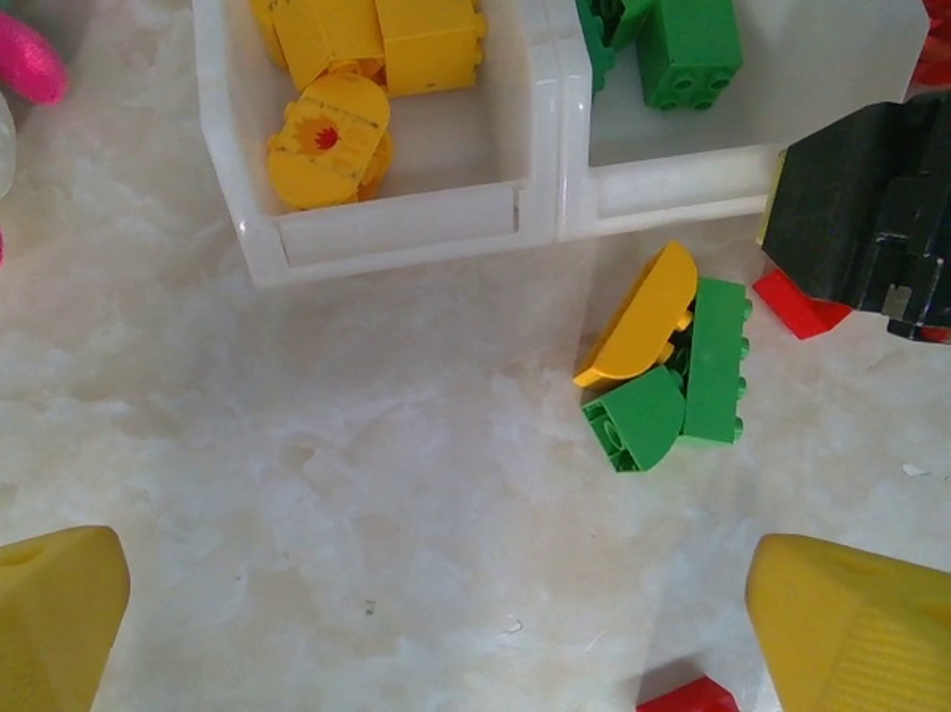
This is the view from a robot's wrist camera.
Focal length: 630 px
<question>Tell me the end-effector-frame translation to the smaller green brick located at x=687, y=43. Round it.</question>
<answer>The hand-frame displacement from the fingertips to the smaller green brick located at x=687, y=43 is 4 in to the right, 3 in up and 9 in forward.</answer>
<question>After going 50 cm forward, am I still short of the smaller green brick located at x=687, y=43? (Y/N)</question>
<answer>N.</answer>
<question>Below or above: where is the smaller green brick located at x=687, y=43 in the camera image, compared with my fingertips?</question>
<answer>The smaller green brick located at x=687, y=43 appears above the fingertips in the camera image.</answer>
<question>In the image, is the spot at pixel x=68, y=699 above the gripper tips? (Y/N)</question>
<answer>N.</answer>
